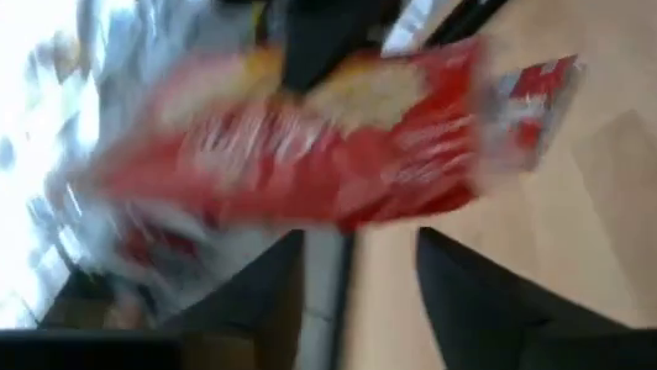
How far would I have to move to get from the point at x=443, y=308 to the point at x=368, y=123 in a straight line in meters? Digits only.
0.076
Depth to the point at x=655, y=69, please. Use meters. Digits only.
0.274
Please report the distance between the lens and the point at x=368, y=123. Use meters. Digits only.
0.144
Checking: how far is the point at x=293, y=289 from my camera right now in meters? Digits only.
0.084
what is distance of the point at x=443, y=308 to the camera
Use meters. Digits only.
0.086
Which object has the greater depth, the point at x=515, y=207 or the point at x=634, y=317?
point at x=515, y=207
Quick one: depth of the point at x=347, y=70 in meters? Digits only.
0.166
